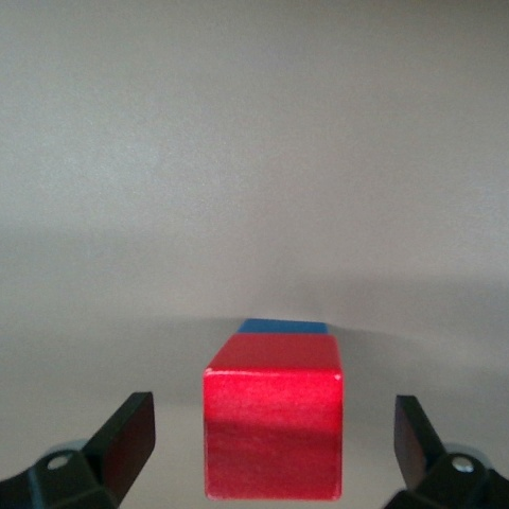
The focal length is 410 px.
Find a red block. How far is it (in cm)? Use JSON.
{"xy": [273, 429], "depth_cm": 14.5}
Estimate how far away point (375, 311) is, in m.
0.236
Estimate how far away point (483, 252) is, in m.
0.233
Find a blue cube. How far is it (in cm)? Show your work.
Position in the image: (282, 327)
Edges: (240, 325), (327, 327)
Apparent size = sqrt((327 - 240)**2 + (327 - 325)**2) = 87 px
Physical size ~ 4.9 cm
Depth = focal length * physical size / apparent size = 410 * 4.9 / 87 = 23.1 cm
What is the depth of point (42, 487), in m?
0.097
